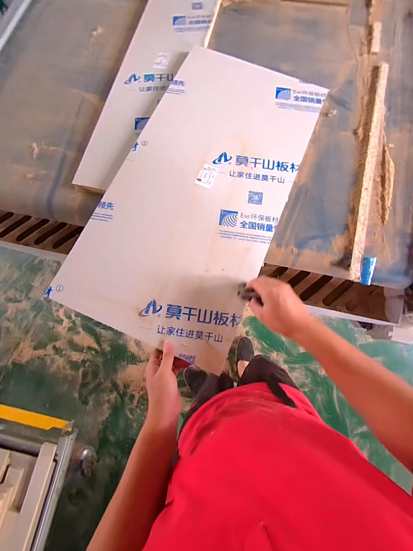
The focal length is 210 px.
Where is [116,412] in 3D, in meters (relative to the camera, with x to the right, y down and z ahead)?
(-0.559, 0.848, 1.281)

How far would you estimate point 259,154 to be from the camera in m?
0.520

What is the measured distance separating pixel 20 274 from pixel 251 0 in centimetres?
186.3

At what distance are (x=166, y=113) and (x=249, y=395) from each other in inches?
29.46

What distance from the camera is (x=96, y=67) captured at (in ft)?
2.115

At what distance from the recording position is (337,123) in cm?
56.1

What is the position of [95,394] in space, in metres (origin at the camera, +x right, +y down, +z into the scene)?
(-0.688, 0.738, 1.279)

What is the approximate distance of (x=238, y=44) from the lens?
0.639m

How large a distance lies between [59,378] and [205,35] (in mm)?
1793

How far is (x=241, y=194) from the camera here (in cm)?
49.3

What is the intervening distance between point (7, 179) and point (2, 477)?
1212 mm

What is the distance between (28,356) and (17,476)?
63.6 centimetres

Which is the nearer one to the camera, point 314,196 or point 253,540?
point 253,540

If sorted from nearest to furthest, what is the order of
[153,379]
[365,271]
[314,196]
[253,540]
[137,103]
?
[253,540], [153,379], [365,271], [314,196], [137,103]

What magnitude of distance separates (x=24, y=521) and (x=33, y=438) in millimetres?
300

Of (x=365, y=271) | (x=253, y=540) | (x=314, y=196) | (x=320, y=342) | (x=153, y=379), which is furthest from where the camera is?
(x=314, y=196)

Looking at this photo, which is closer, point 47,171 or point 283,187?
point 283,187

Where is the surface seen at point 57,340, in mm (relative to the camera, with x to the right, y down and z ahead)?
(-969, 420, 1343)

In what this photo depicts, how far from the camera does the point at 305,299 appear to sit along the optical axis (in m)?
0.586

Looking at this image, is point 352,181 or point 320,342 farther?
point 352,181

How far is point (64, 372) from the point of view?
4.322ft

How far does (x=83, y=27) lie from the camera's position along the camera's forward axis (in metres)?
0.677

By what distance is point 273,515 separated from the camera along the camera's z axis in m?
0.186
